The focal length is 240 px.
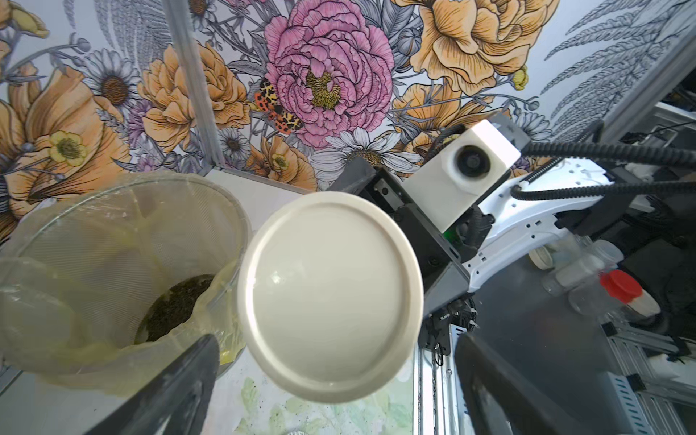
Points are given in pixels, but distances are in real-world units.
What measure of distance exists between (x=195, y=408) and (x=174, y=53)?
0.81m

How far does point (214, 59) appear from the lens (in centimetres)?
66.3

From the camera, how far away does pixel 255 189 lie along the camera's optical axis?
78.9 centimetres

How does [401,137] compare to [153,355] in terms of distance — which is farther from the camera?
[401,137]

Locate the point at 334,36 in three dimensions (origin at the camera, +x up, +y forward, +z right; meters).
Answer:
(0.376, 0.563, -0.013)

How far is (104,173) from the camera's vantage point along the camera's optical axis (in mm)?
531

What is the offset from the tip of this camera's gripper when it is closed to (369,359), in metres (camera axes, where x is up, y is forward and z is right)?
(-0.003, -0.001, 0.011)

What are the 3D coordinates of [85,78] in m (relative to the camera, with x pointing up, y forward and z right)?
(0.233, 0.458, -0.480)

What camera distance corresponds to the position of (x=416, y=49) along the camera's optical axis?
0.54 metres

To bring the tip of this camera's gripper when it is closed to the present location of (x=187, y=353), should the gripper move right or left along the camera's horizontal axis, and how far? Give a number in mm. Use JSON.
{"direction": "left", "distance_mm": 51}

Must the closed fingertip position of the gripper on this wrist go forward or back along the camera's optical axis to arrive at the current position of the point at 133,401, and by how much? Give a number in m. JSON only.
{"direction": "back", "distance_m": 0.031}

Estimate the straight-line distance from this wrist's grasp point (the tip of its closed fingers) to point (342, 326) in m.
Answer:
0.007

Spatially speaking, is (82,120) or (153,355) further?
(82,120)

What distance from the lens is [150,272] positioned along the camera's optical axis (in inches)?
18.59

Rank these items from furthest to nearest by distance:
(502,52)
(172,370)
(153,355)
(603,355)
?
(603,355), (502,52), (153,355), (172,370)

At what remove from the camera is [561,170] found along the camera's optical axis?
34.9 cm

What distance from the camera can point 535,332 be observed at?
24.38 inches

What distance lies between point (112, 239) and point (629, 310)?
1.24m

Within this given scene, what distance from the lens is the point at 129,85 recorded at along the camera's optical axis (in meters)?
0.54

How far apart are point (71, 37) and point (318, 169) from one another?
585 millimetres

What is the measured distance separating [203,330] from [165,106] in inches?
24.66

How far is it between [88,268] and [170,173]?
0.17 meters

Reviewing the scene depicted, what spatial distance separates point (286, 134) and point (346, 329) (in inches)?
29.07

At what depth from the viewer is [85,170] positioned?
1.617ft

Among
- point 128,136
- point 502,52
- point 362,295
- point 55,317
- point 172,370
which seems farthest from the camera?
point 128,136

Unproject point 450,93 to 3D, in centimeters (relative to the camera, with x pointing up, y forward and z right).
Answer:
(26.3, 58.4, 26.3)

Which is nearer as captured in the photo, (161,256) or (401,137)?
(161,256)
